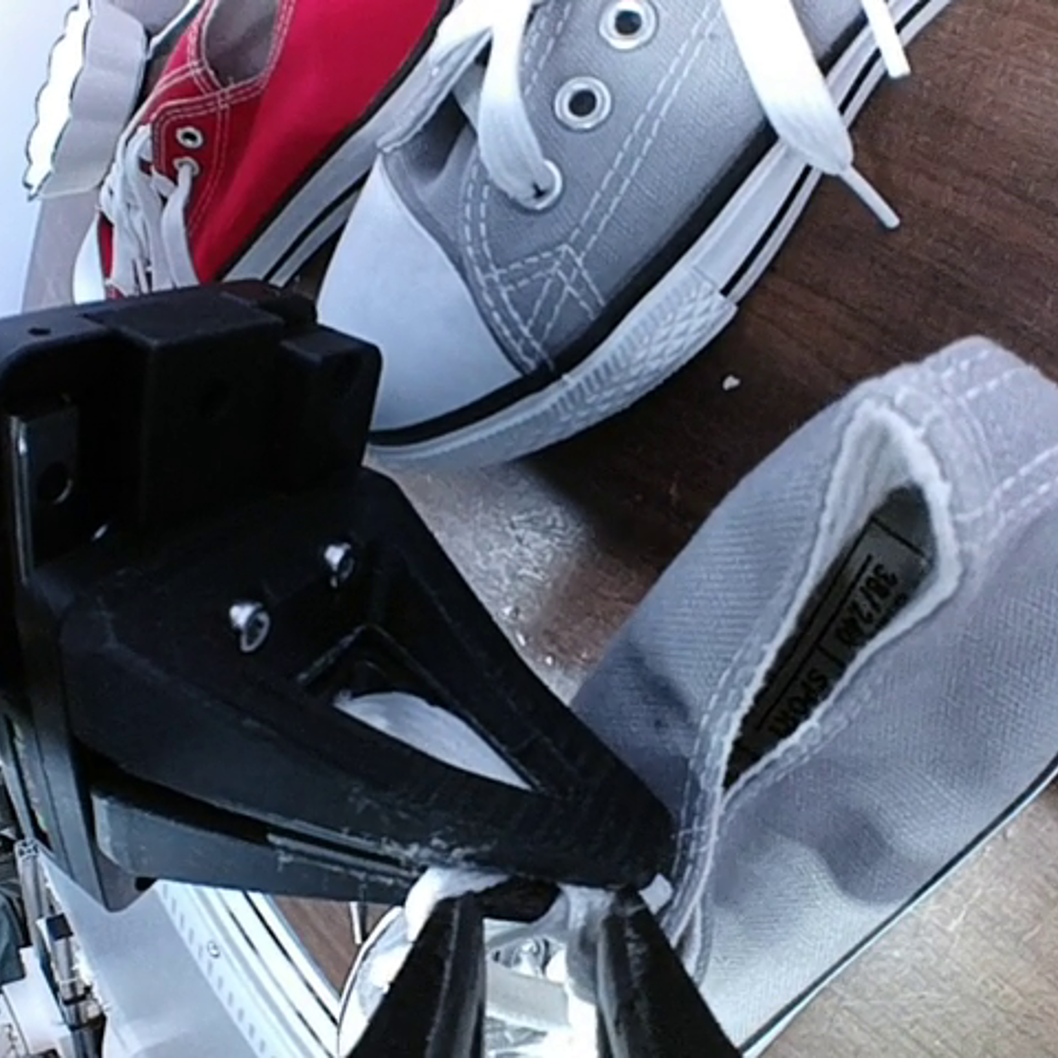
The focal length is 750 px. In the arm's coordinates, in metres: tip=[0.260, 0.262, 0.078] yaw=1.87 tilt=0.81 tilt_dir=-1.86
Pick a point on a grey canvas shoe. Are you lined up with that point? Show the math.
Grey canvas shoe: at (891, 638)
Where the gripper would land if it went straight down: (538, 924)
Offset right in the image ~ 0.038 m
Offset up in the image ~ 0.039 m
Image right, in the arm's axes = (cos(yaw), sin(yaw)) = (cos(1.87), sin(1.87)) = (-0.295, 0.956)
Image up, in the arm's axes = (-sin(yaw), cos(yaw)) = (-0.956, -0.295)
Move = offset right * image right + offset up * image up = 0.038 * (-0.295, 0.956) + 0.039 * (-0.956, -0.295) = (-0.048, 0.025) m
Goal = tip + move = (0.260, 0.262) + (-0.048, 0.025) = (0.212, 0.287) m
Length of the move = sqrt((-0.048)**2 + 0.025**2) = 0.054 m
Lined up (within 0.02 m)? 0.054 >= 0.02, so no
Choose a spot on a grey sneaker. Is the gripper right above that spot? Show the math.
Grey sneaker: at (607, 164)
Where the gripper would land if it went straight down: (538, 924)
Offset right in the image ~ -0.001 m
Offset up in the image ~ 0.112 m
Image right, in the arm's axes = (cos(yaw), sin(yaw)) = (cos(1.87), sin(1.87)) = (-0.295, 0.956)
Image up, in the arm's axes = (-sin(yaw), cos(yaw)) = (-0.956, -0.295)
Move = offset right * image right + offset up * image up = -0.001 * (-0.295, 0.956) + 0.112 * (-0.956, -0.295) = (-0.107, -0.034) m
Goal = tip + move = (0.260, 0.262) + (-0.107, -0.034) = (0.153, 0.228) m
Length of the move = sqrt((-0.107)**2 + (-0.034)**2) = 0.112 m
Lined up (within 0.02 m)? 0.112 >= 0.02, so no
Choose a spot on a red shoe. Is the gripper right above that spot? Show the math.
Red shoe: at (243, 159)
Where the gripper would land if it went straight down: (538, 924)
Offset right in the image ~ -0.134 m
Offset up in the image ~ 0.167 m
Image right, in the arm's axes = (cos(yaw), sin(yaw)) = (cos(1.87), sin(1.87)) = (-0.295, 0.956)
Image up, in the arm's axes = (-sin(yaw), cos(yaw)) = (-0.956, -0.295)
Move = offset right * image right + offset up * image up = -0.134 * (-0.295, 0.956) + 0.167 * (-0.956, -0.295) = (-0.120, -0.177) m
Goal = tip + move = (0.260, 0.262) + (-0.120, -0.177) = (0.140, 0.085) m
Length of the move = sqrt((-0.120)**2 + (-0.177)**2) = 0.214 m
Lined up (within 0.02 m)? 0.214 >= 0.02, so no
